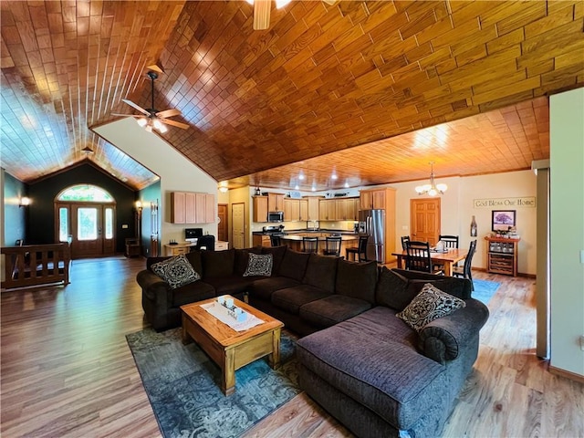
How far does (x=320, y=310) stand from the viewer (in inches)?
111

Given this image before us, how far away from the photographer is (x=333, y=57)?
288 cm

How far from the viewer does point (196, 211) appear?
732 cm

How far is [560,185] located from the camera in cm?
236

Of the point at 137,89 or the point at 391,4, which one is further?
the point at 137,89

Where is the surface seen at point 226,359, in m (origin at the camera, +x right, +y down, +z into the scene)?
(-0.55, 1.19, 2.13)

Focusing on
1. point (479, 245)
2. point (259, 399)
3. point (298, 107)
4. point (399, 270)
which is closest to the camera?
point (259, 399)

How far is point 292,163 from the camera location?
5.52 metres

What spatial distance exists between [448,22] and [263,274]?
3952 mm

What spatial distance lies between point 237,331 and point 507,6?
3561 millimetres

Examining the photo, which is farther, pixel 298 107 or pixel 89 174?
pixel 89 174

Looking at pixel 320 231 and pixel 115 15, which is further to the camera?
pixel 320 231

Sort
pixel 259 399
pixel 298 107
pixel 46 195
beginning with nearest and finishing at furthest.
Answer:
pixel 259 399 < pixel 298 107 < pixel 46 195

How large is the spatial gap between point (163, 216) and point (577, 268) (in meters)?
7.82

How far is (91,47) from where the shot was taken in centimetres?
270

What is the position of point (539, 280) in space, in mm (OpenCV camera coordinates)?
(2744, 682, 2783)

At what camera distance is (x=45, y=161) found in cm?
677

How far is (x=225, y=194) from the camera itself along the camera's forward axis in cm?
1020

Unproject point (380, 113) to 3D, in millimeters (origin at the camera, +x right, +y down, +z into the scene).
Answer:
(1212, -1436, 3424)

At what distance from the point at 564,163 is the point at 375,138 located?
2177 millimetres

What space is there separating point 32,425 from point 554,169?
190 inches

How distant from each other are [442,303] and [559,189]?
5.18ft

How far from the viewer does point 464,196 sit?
690cm
